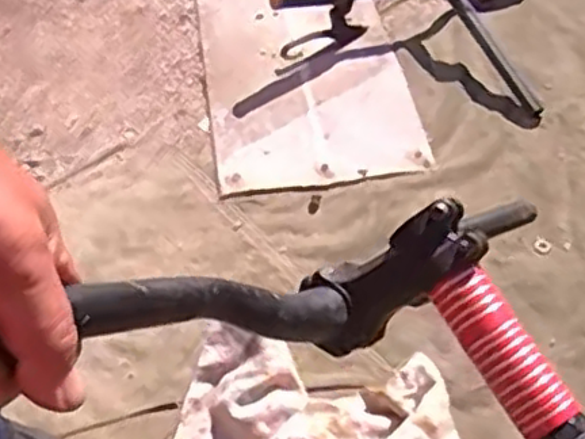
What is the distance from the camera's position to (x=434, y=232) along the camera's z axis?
43.7 cm

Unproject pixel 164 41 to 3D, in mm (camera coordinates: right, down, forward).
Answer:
(-204, -292, 1340)

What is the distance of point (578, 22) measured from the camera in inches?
49.20

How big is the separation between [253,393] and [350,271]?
44.9cm

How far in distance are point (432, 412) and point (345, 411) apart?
0.10 metres

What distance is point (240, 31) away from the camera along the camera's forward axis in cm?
133.7

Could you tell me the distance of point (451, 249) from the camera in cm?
43.1

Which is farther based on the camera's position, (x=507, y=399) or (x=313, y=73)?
(x=313, y=73)

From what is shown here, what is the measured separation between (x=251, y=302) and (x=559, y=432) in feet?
0.54

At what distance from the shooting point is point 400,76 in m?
1.21

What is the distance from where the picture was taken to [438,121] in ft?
3.80

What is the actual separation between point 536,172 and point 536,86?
0.16 metres

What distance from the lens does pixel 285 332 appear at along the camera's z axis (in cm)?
44.6

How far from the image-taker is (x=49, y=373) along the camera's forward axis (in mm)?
292

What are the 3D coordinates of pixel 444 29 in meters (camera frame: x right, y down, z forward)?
(0.242, -0.299, 1.261)

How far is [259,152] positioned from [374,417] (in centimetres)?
43.6

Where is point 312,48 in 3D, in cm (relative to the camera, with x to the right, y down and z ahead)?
(3.5, -27.1, 127.9)

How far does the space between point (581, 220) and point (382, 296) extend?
661 mm

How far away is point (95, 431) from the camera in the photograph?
908 millimetres
